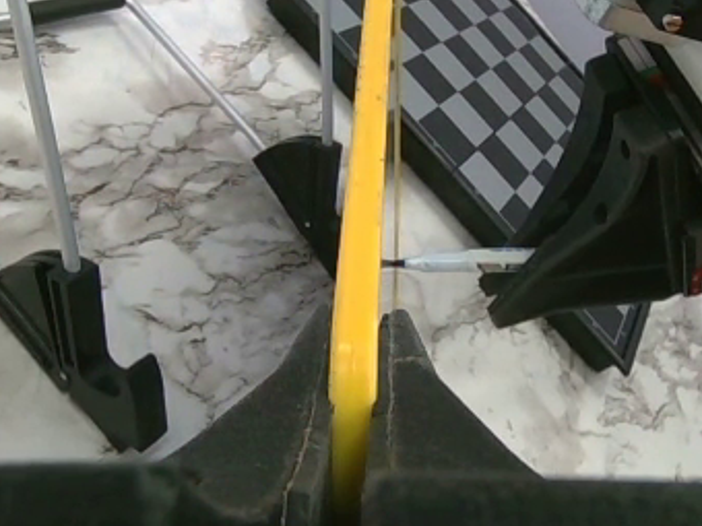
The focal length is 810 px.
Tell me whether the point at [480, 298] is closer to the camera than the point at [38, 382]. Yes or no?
no
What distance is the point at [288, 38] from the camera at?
18.9 inches
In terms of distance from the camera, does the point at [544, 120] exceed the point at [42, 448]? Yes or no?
yes
